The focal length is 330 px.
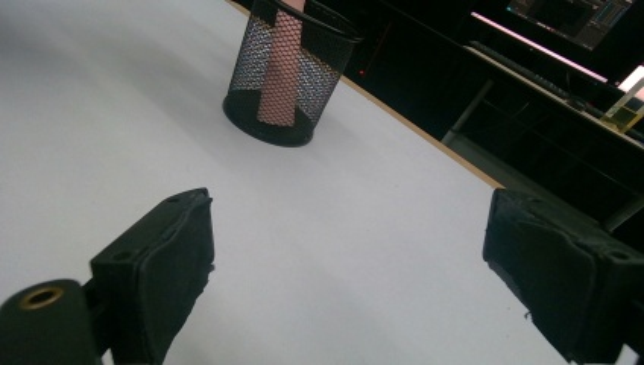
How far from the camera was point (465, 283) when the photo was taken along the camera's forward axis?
23.1 cm

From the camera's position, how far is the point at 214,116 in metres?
0.26

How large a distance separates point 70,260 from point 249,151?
134 mm

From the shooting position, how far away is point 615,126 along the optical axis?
1103mm

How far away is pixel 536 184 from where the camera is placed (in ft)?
4.97

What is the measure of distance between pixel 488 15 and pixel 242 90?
1531mm

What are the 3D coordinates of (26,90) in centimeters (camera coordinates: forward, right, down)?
(19.5, -17.5, -5.4)

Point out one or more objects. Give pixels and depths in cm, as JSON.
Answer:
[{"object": "pink handle", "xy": [278, 69], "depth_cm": 23.6}]

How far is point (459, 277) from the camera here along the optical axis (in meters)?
0.23

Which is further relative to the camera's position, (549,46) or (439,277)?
(549,46)

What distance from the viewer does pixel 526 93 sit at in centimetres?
96.9

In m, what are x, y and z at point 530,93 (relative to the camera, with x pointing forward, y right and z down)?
(0.963, 0.616, -0.261)

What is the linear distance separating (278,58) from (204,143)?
0.08 meters

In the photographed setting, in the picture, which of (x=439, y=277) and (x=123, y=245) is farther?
(x=439, y=277)

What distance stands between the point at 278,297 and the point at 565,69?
1.61 m

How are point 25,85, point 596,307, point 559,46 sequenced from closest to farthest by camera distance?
point 596,307 < point 25,85 < point 559,46

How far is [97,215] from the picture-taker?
15.3cm

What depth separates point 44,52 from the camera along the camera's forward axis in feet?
0.76
